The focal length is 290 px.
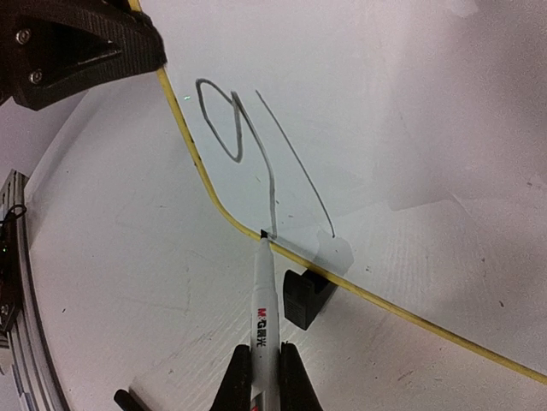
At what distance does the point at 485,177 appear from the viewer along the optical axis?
0.049 meters

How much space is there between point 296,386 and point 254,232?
0.293 ft

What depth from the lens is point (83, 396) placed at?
18.7 cm

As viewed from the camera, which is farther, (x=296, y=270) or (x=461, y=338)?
(x=296, y=270)

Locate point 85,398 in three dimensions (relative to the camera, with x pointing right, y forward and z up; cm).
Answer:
(-15.9, 18.6, -16.7)

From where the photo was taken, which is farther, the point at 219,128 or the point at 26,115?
the point at 26,115

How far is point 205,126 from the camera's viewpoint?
0.107m

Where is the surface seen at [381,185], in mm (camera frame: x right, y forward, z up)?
(29, 72, 5)

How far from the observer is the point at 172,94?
10.6 centimetres

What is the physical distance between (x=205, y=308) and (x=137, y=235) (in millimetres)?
91

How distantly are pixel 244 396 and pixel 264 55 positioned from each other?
0.280 ft

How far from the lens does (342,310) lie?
0.136 metres

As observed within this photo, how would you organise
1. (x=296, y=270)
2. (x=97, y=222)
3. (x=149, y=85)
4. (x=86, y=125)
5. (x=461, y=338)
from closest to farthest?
(x=461, y=338) → (x=296, y=270) → (x=97, y=222) → (x=149, y=85) → (x=86, y=125)

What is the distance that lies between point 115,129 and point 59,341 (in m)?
0.238

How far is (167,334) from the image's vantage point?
0.174 metres

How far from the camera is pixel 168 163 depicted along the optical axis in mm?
232

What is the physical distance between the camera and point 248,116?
8.8cm
